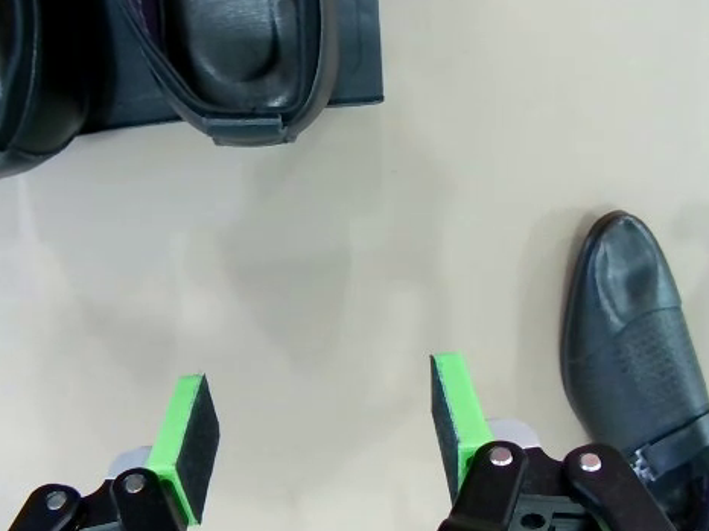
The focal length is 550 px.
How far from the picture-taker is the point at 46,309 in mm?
325

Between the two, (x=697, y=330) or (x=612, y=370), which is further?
(x=697, y=330)

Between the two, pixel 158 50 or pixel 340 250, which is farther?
pixel 340 250

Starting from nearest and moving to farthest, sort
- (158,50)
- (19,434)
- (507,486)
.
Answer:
(507,486) → (158,50) → (19,434)

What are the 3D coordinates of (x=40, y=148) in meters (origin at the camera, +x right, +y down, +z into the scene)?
(-0.118, -0.043, 0.182)

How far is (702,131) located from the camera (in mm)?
337

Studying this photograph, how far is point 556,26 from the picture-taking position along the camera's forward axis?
1.019 feet

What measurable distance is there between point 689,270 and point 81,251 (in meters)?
0.425

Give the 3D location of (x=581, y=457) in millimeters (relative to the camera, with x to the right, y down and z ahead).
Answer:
(45, 38, 98)

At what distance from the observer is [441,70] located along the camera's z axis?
0.312 meters

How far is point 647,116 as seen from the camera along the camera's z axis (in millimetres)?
331

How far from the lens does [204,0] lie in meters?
0.174

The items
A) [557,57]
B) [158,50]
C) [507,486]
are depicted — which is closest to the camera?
[507,486]

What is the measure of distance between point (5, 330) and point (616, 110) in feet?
1.439

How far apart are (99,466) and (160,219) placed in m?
0.193

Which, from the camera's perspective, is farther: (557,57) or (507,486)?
(557,57)

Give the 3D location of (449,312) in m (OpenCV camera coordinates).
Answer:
(0.061, 0.030, 0.350)

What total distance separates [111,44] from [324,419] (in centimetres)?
26.3

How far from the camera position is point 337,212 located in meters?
0.327

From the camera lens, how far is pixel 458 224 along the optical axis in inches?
13.23

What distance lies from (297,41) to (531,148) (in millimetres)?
203

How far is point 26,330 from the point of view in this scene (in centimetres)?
32.7

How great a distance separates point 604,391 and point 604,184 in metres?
0.136
